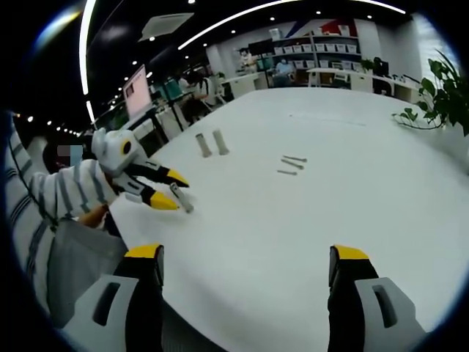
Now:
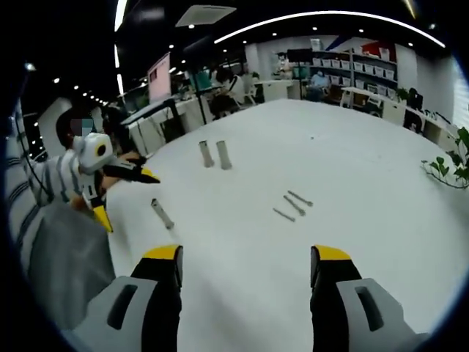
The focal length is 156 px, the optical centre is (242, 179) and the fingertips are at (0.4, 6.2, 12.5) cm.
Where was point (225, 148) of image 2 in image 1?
[221, 136]
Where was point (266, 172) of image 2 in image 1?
[260, 148]
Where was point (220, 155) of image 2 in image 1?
[217, 142]
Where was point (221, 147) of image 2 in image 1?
[217, 136]
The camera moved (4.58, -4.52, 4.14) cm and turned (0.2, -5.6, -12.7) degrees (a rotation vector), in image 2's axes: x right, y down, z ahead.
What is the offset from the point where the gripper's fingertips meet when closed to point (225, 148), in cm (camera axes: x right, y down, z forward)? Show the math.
In image 1: (221, 136)
Lens distortion: small
With the camera's turn undone = (221, 136) rotated by (-0.2, 5.6, 12.7) degrees = (246, 135)
Shift in x = 246 - 225 = 21 px
Pixels from centre = 246 - 242 = 4 px
Depth = (focal length * move right - pixels from centre * move ahead) / shift = (156 * 4.58 - 4 * 4.14) / 21 = (714.48 - 16.56) / 21 = 697.92 / 21 = 33.2 cm
Right of the camera = (x - centre x) * depth / focal length = (225 - 242) * 33.2 / 156 = -3.6 cm
Down from the camera = (y - centre y) * depth / focal length = (148 - 179) * 33.2 / 156 = -6.6 cm
From the fingertips = (right, down, depth) - fingertips = (-3.6, -6.6, 33.2) - (0.4, 6.2, 12.5) = (-4.0, -12.8, 20.7) cm
Between the fingers? no
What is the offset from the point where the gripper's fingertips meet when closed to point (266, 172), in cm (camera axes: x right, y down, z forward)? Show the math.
In image 1: (260, 148)
Lens distortion: small
With the camera's turn undone = (260, 148) rotated by (-0.2, 5.6, 12.7) degrees = (282, 154)
Shift in y = 154 - 172 = -18 px
Pixels from centre = 154 - 179 = -25 px
Depth = (focal length * move down - pixels from centre * move ahead) / shift = (156 * (-4.52) - (-25) * 4.14) / (-18) = (-705.12 - (-103.5)) / (-18) = -601.62 / (-18) = 33.4 cm
Right of the camera = (x - centre x) * depth / focal length = (266 - 242) * 33.4 / 156 = 5.1 cm
Down from the camera = (y - centre y) * depth / focal length = (172 - 179) * 33.4 / 156 = -1.5 cm
From the fingertips = (right, down, depth) - fingertips = (5.1, -1.5, 33.4) - (0.4, 6.2, 12.5) = (4.7, -7.7, 20.9) cm
Between the fingers? no
